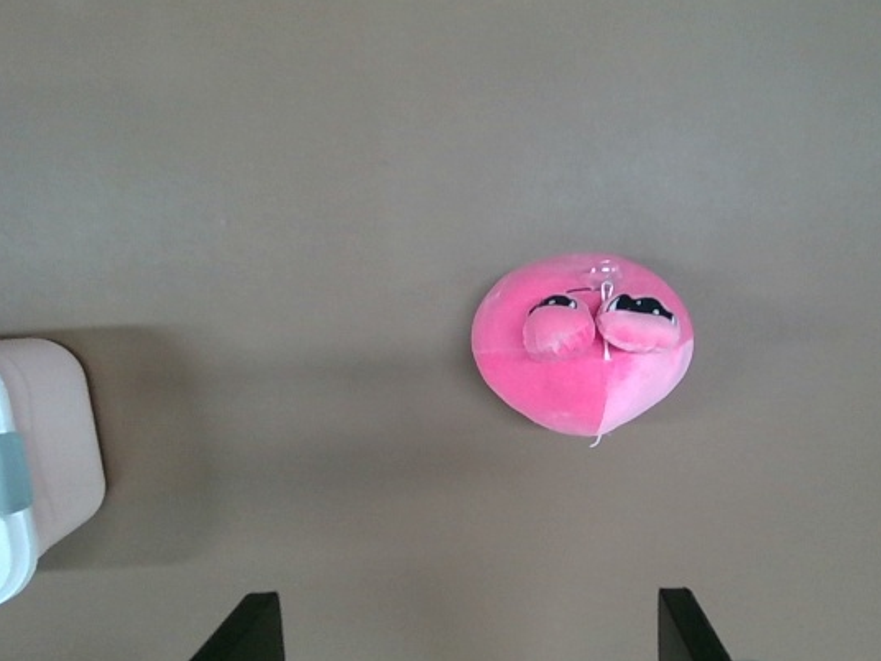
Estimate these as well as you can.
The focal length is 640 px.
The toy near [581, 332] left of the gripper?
no
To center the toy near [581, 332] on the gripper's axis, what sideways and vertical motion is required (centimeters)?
5.8 cm to the right and 5.2 cm up
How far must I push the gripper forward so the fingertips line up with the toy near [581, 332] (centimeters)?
approximately 26.8 cm
